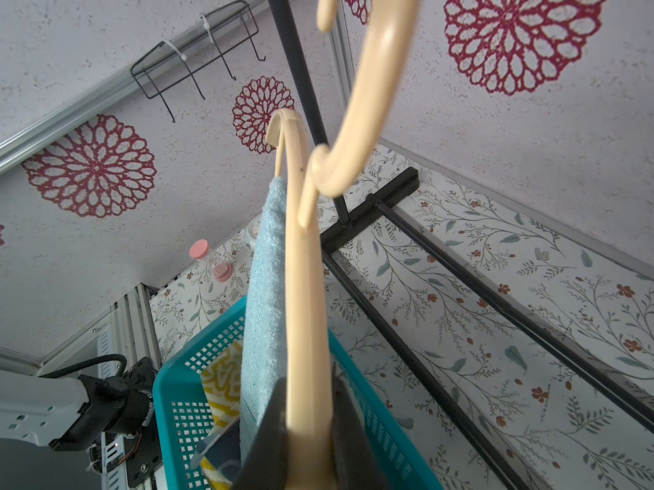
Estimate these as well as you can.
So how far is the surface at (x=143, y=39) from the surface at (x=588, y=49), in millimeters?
Looks like 670 millimeters.
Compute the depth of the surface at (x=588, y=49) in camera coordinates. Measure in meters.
I'd say 0.354 meters.
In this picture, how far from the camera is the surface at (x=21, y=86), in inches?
15.9 inches or so.
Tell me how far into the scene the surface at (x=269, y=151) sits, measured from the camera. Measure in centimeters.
About 72.6 centimeters from the camera.
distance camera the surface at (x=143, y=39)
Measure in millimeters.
463 millimeters from the camera.
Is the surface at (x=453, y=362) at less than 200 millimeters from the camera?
no
